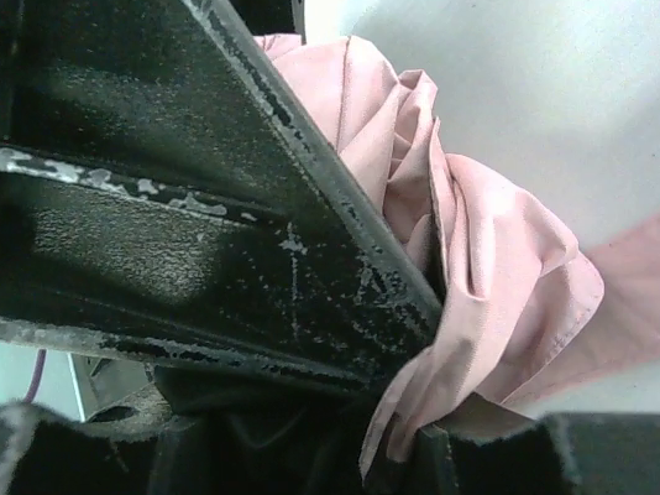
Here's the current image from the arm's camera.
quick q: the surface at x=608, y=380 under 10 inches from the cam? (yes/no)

yes

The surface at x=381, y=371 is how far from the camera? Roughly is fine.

around 3 inches

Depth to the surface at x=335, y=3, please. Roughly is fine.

around 9 inches

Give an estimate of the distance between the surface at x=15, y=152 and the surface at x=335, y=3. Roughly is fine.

around 7 inches

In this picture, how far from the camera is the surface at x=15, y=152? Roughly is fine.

around 3 inches

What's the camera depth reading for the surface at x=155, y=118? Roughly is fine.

around 3 inches

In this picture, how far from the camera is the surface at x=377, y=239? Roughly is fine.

around 3 inches

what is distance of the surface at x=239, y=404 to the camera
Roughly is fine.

around 4 inches

